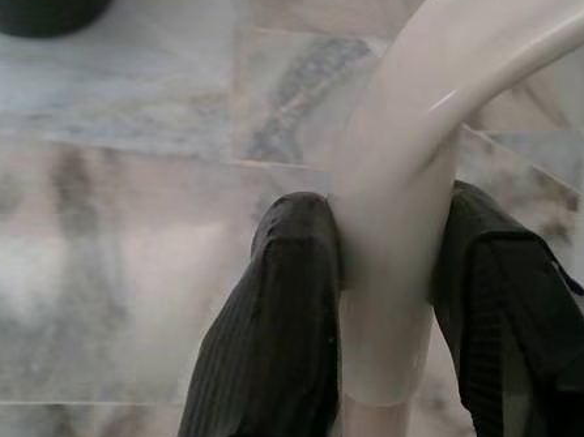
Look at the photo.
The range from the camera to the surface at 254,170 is 29.8 inches.
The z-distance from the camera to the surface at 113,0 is 30.9 inches.
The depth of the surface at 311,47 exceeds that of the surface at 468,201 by 29.3 inches.
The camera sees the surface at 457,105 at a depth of 2.7 inches.
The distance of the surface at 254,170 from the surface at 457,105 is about 27.3 inches.
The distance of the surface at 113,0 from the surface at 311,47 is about 12.4 inches.
